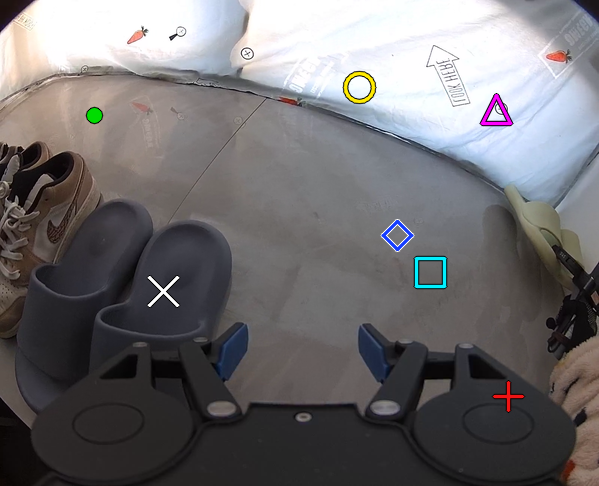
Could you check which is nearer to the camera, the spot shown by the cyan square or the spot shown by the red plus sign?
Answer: The spot shown by the red plus sign is nearer.
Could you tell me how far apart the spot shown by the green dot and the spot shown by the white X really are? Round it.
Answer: It's about 49 centimeters.
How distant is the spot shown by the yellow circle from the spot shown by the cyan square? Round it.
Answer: roughly 40 centimeters
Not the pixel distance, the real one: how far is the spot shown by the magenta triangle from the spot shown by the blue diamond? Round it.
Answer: Estimated: 38 centimeters.
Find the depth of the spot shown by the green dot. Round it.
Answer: Roughly 41 centimeters.
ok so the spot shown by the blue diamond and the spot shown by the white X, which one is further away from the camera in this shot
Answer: the spot shown by the blue diamond
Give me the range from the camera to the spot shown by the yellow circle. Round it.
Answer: 48 centimeters, roughly.
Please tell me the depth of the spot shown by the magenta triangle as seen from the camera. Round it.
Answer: Roughly 41 centimeters from the viewpoint.
